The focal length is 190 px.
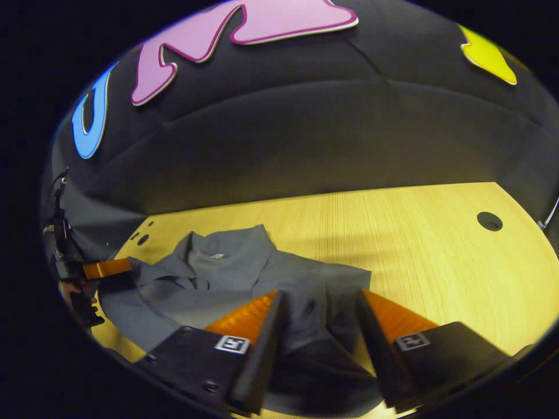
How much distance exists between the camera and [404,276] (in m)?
0.17

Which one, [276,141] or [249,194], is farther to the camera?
[249,194]

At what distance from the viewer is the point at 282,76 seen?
0.594ft

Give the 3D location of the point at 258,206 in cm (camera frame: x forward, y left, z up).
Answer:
(39.7, 4.4, 0.6)

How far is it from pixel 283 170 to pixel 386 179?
0.19 metres

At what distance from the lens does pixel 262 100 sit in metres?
0.22

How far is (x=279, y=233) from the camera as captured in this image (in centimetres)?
31.1

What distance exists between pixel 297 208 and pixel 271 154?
0.13 metres

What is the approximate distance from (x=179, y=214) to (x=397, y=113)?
59.6cm

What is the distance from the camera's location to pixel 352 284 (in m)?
0.18

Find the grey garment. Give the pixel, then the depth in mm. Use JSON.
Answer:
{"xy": [216, 276], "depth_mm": 258}

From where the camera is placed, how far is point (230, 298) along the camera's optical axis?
214 millimetres

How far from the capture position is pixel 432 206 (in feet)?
0.80

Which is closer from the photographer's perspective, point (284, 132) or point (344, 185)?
point (284, 132)

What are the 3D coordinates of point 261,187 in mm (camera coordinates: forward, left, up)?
(371, 36, 49)

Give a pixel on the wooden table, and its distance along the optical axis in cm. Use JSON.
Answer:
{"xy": [438, 255], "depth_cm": 16.9}

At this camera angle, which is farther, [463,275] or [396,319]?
[463,275]

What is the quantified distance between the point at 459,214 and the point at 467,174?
0.13 metres

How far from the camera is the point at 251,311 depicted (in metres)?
0.11
